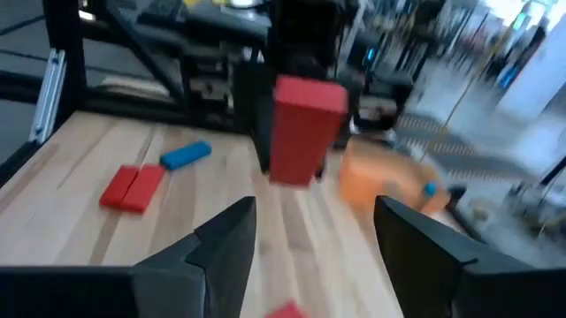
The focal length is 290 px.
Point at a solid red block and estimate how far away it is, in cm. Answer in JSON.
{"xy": [311, 101], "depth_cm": 12.4}
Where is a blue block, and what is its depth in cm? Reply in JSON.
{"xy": [181, 157], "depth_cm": 47.9}
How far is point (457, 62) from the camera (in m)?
4.477
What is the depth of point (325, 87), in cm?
12.8
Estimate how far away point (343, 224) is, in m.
0.476
